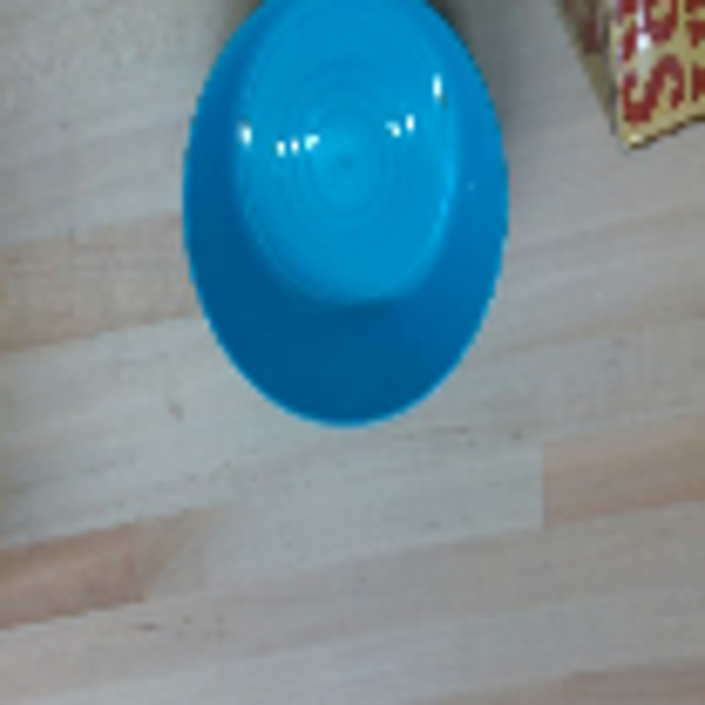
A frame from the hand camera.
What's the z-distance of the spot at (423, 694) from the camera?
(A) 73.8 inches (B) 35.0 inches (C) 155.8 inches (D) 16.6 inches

D

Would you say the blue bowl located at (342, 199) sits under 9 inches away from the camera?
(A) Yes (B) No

B

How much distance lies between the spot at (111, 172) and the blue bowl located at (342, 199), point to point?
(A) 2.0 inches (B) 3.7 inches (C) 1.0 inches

B

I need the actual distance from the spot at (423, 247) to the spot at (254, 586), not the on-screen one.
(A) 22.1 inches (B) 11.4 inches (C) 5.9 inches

C

